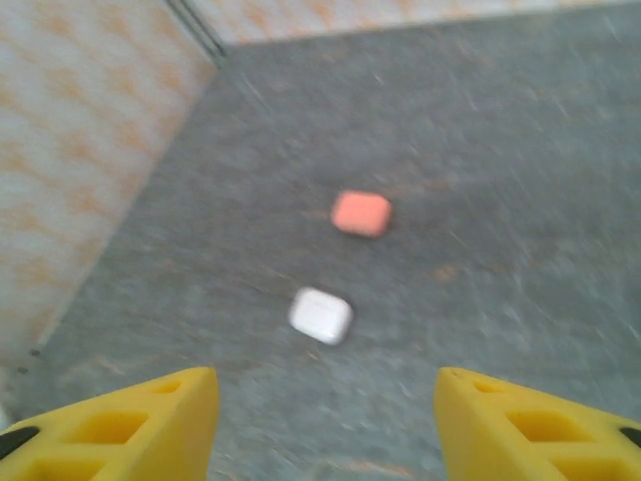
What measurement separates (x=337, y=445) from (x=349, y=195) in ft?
0.80

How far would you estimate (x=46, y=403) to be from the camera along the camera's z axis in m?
0.53

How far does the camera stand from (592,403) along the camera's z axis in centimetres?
27.1

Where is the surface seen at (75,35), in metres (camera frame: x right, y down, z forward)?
(-0.402, -0.325, 0.625)

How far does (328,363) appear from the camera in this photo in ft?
1.22

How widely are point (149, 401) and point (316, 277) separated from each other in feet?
1.15

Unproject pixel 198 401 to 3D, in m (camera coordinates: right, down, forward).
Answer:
(-0.026, 0.034, 0.081)

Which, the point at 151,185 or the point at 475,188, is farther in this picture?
the point at 151,185

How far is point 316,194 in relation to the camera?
478 millimetres

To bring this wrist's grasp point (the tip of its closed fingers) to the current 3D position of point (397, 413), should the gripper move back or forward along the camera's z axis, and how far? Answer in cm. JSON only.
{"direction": "forward", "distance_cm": 23.2}

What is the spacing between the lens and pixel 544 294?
0.32 meters

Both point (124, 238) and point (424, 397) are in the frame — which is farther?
point (124, 238)

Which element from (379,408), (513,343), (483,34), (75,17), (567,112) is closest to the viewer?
(513,343)

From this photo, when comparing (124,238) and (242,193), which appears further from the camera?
(124,238)

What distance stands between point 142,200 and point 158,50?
30.6cm

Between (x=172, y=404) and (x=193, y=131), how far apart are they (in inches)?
26.44

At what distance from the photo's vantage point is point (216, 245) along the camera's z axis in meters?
0.52

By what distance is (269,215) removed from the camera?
498 millimetres

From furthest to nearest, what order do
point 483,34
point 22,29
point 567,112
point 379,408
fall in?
point 22,29 > point 483,34 > point 567,112 > point 379,408

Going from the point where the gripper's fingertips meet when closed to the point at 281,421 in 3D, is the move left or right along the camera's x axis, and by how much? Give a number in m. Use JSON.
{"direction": "left", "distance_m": 0.040}

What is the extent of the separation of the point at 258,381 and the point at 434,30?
1.601ft

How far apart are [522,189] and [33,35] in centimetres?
70.9

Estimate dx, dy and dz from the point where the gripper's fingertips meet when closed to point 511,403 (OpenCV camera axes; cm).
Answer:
(3.4, -0.5, -2.2)

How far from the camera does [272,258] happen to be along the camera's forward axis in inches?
18.26

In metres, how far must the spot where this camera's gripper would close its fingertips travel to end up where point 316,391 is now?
0.29

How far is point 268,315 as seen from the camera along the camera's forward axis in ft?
1.41

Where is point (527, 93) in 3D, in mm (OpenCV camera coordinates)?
(213, -151, 409)
